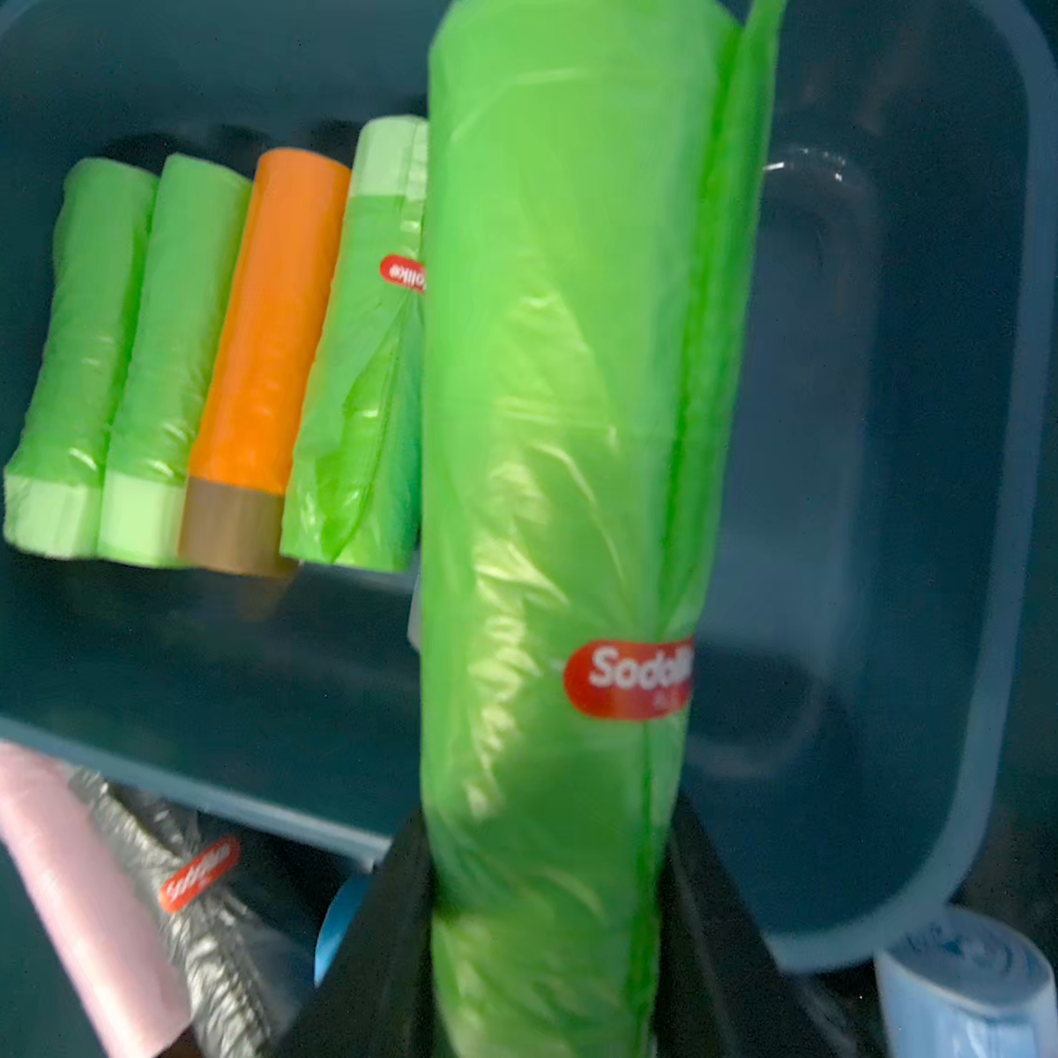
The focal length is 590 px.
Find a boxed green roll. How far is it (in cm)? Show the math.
Location: (350, 512)
Edges: (345, 565), (401, 117)
Size in the image = sqrt((401 - 345)^2 + (565 - 117)^2) = 451 px
Physical size: about 14.4 cm
Depth = focal length * physical size / size in the image = 590 * 14.4 / 451 = 18.8 cm
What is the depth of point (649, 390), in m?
0.064
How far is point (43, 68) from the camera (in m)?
0.221
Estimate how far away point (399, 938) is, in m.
0.068
